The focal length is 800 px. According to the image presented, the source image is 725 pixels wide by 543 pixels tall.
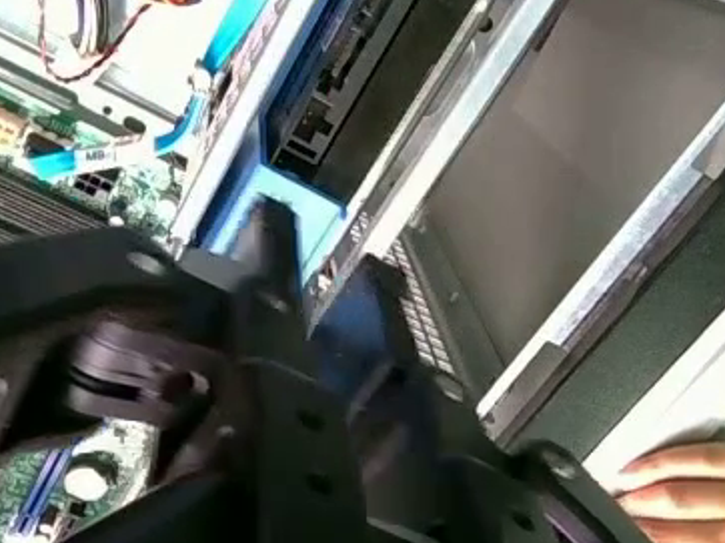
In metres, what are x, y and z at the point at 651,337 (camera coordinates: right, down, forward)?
(0.060, 0.014, 0.173)

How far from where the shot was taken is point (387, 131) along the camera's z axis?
0.167m

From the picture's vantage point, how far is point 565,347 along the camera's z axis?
0.583ft

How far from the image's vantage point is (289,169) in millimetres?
167

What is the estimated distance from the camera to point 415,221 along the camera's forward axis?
1.089ft

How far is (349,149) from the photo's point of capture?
16.7 centimetres

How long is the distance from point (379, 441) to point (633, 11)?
0.174 meters

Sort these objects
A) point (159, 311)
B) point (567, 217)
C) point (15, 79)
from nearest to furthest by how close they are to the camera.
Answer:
point (159, 311) → point (567, 217) → point (15, 79)

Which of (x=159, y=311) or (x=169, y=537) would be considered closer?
(x=169, y=537)

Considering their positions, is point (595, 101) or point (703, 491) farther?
point (703, 491)

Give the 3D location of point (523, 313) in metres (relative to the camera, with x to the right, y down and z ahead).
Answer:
(0.044, 0.012, 0.227)

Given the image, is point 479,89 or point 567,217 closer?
point 479,89

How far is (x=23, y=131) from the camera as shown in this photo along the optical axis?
0.933ft

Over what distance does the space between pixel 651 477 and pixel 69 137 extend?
0.328 metres

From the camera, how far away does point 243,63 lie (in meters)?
0.208

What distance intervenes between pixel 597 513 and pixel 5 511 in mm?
343

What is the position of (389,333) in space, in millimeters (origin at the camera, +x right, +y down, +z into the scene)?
(4, 11, 135)

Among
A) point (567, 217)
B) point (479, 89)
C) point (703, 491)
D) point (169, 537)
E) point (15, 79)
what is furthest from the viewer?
point (703, 491)

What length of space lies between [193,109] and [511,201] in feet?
0.351

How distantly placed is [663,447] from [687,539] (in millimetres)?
47

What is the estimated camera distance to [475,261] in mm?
272

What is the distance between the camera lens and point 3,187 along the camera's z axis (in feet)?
0.955
